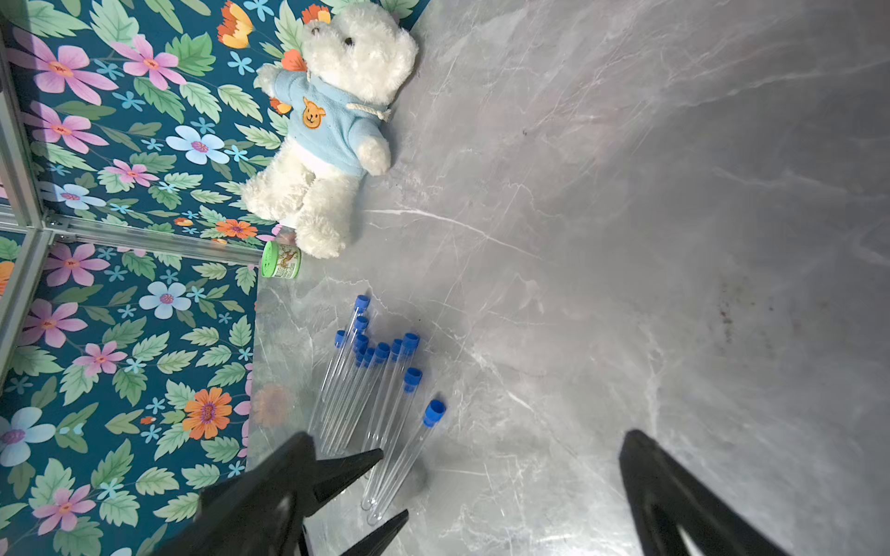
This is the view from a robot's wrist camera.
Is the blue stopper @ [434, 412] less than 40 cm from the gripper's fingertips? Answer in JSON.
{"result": true}

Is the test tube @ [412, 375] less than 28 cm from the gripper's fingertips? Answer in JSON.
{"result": true}

